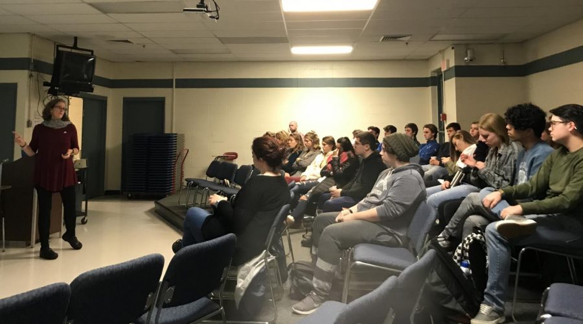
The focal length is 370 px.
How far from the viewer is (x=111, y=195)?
27.8 feet

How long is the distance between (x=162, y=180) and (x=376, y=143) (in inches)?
207

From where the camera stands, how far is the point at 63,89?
246 inches

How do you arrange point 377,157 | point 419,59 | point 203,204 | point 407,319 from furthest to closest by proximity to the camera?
point 419,59 → point 203,204 → point 377,157 → point 407,319

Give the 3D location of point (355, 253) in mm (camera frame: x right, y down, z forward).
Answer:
(410, 582, 2379)

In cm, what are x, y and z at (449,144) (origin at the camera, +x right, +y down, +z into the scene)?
(223, -25, 526)

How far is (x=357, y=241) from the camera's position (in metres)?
2.57

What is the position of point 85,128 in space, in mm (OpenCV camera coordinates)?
(-4348, -698, 7898)

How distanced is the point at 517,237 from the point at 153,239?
156 inches

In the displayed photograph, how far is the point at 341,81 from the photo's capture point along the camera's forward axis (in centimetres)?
844

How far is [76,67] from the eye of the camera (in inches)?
248

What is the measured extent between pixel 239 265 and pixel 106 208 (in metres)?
5.40

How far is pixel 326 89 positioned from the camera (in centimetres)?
845

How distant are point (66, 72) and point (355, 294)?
19.4ft

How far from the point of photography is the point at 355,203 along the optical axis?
13.4 feet

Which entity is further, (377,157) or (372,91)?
(372,91)

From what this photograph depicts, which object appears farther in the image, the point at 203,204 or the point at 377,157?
the point at 203,204

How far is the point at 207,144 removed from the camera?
8.66m

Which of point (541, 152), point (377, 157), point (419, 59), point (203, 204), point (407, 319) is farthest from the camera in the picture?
point (419, 59)

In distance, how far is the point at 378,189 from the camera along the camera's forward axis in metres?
2.89

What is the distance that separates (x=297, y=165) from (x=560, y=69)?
4.47 metres

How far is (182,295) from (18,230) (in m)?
3.66

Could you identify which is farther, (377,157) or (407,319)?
(377,157)
